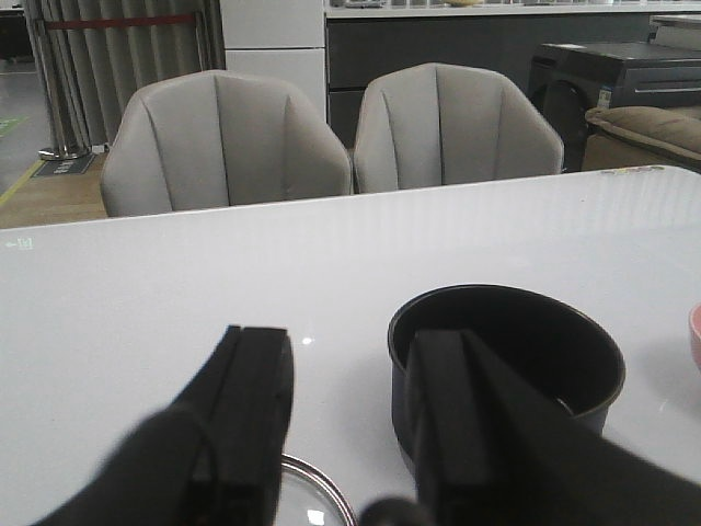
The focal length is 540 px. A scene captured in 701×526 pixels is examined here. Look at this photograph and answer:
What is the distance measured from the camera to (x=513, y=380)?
0.091 m

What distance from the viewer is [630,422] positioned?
44.9cm

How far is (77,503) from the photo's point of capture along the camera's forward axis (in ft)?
0.219

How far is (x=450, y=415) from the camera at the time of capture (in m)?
0.090

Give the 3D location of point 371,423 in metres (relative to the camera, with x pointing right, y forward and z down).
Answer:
(0.017, 0.446, 0.153)

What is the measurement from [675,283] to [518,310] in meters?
0.311

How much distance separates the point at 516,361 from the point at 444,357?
41.3cm

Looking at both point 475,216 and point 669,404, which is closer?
point 669,404

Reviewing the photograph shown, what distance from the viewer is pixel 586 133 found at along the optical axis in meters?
1.985

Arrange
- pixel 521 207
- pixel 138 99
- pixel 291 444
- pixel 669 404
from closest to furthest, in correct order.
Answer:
pixel 291 444 → pixel 669 404 → pixel 521 207 → pixel 138 99

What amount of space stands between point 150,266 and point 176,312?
126mm

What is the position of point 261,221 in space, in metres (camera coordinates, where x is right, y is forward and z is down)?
(-0.140, 0.831, -0.026)

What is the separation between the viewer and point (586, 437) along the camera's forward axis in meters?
0.077

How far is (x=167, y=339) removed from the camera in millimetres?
563

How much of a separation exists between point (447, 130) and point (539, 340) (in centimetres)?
85.9

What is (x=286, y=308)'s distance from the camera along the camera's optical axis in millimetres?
611

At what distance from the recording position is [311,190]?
1128 millimetres

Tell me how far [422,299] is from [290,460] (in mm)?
167

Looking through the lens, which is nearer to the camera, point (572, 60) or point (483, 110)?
point (483, 110)

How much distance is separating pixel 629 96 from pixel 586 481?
210.4 centimetres

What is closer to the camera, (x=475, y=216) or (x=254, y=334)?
(x=254, y=334)

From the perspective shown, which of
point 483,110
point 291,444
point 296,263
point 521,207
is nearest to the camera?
point 291,444

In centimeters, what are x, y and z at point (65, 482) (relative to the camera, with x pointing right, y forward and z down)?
(-21.3, 40.2, 18.1)
